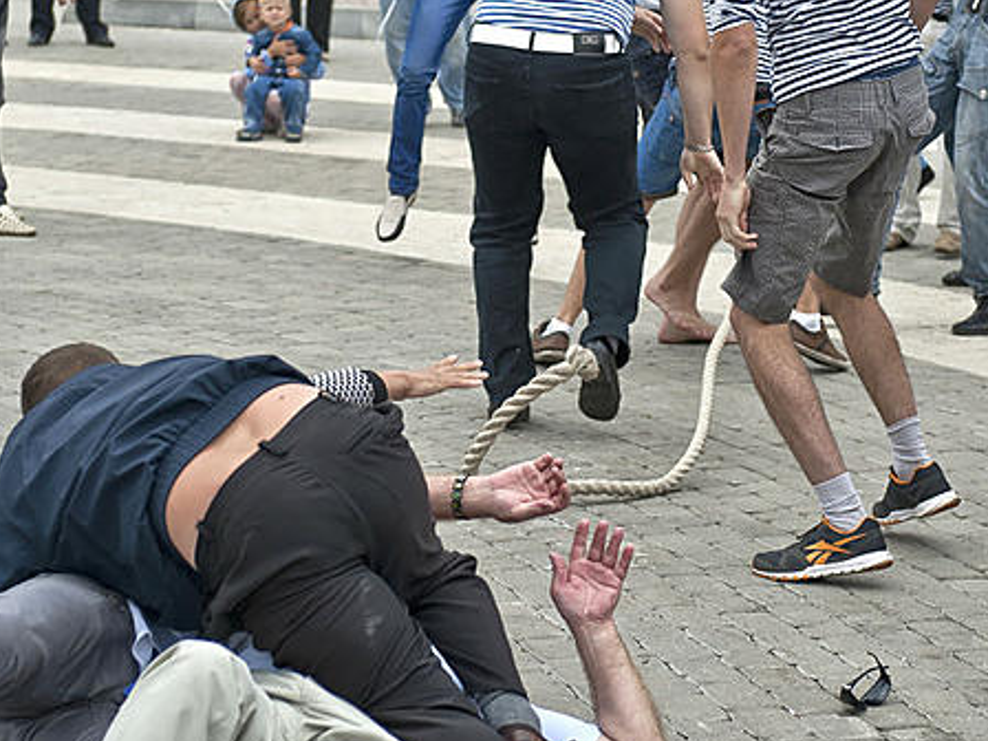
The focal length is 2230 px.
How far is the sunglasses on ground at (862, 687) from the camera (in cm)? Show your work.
Edge pixels: (846, 708), (888, 668)
Physical size ≈ 12.4 cm
Size in pixels = sqrt((888 - 846)^2 + (708 - 668)^2) = 58 px
Distance from the camera = focal length * physical size / size in pixels = 2230 * 12.4 / 58 = 476.8 cm
